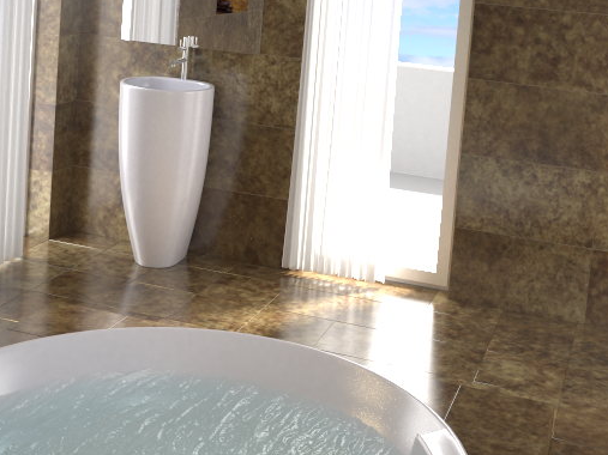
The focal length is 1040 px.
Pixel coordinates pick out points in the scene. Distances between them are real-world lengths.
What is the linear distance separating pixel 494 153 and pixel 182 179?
58.5 inches

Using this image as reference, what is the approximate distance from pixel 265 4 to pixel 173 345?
189 centimetres

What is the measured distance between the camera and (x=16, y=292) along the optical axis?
477cm

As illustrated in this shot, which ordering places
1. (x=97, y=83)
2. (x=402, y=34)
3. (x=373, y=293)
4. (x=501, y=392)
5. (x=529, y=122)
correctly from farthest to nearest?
1. (x=402, y=34)
2. (x=97, y=83)
3. (x=373, y=293)
4. (x=529, y=122)
5. (x=501, y=392)

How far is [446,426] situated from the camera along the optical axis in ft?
11.1

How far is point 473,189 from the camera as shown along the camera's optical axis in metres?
4.92

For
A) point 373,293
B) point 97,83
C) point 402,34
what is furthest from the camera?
point 402,34

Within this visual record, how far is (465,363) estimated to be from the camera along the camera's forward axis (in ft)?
14.4

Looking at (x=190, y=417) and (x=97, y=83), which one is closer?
(x=190, y=417)

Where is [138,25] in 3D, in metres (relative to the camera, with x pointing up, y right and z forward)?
(1.04, -0.86, 5.27)

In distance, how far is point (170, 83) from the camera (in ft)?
17.2

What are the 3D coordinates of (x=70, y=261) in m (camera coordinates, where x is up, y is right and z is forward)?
(-0.15, -1.15, 5.22)

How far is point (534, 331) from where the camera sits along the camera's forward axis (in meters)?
4.79

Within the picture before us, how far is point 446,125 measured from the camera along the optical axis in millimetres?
7510

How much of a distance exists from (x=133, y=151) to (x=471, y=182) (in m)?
1.61

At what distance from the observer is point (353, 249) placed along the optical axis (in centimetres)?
515

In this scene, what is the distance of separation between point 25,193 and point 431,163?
321cm

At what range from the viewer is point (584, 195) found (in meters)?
4.76

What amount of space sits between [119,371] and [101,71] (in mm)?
2066

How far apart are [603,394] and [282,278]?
1670mm

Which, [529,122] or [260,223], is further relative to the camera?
[260,223]

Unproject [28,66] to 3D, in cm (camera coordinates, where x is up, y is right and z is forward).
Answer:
(77, -133, 496)
